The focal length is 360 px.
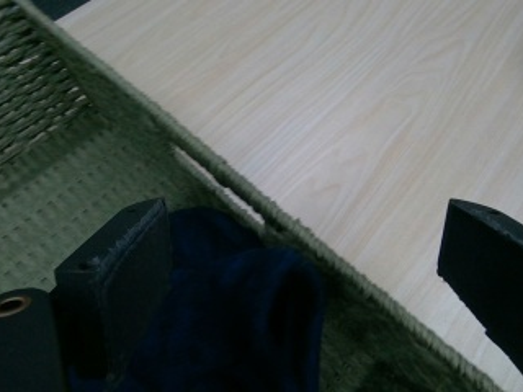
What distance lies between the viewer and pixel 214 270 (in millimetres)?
143

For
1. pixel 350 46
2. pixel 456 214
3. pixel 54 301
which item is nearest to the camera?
pixel 54 301

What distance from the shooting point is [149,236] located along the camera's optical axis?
8.4cm

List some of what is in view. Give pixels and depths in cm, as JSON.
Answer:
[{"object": "cloth", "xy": [239, 319], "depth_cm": 13.1}]

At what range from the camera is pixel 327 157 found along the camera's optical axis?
1.041 feet

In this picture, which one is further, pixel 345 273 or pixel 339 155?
pixel 339 155

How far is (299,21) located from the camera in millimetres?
396

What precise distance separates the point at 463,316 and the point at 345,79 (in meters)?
0.240

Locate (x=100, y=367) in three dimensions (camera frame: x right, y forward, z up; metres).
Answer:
(-0.030, 0.067, -0.032)

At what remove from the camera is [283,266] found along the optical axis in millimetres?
135

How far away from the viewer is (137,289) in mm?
78

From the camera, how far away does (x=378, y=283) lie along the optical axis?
26.9cm

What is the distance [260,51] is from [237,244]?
0.243 metres

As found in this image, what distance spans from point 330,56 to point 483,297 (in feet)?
1.114

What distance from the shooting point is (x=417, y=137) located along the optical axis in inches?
12.81

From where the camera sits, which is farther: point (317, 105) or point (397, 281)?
point (317, 105)

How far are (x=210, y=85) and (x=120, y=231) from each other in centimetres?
30.5

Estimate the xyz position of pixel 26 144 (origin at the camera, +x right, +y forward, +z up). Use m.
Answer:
(-0.206, 0.318, 0.045)
